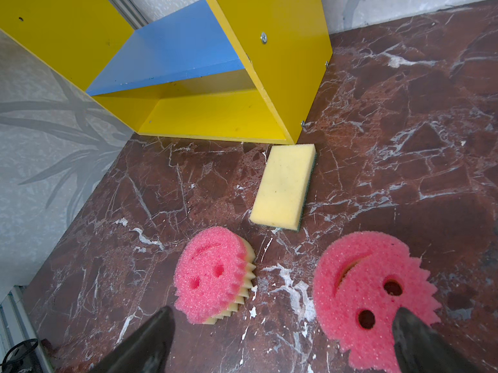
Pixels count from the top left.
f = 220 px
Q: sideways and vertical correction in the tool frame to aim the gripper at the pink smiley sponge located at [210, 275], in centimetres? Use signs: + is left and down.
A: (+8.2, +11.3)
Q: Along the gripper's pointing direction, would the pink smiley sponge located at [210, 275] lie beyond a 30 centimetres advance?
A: no
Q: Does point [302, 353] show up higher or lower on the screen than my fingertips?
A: lower
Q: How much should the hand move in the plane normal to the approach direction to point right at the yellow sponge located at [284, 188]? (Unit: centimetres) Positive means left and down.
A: (-0.8, +4.0)
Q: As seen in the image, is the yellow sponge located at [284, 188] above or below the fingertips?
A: above
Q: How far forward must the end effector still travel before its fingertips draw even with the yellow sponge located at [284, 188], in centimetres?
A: 20.2
